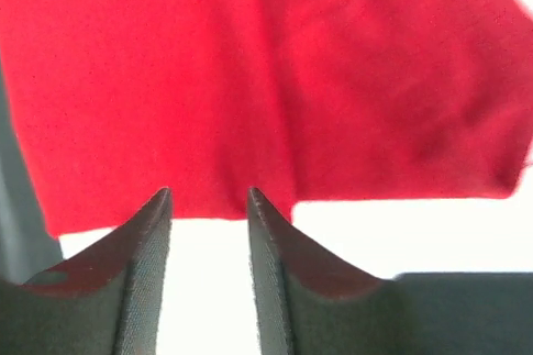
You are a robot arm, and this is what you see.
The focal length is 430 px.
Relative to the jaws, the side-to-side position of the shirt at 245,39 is 0.7 inches to the right.
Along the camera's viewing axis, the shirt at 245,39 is 8.7 inches out.
